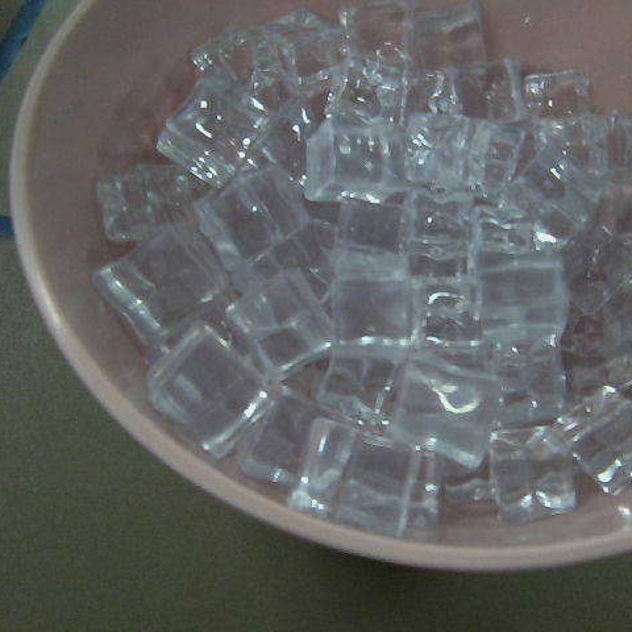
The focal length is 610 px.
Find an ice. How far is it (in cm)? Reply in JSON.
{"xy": [204, 387], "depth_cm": 13.8}
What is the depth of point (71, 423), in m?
0.20
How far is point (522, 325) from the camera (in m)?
0.17
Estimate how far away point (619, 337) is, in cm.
18.1
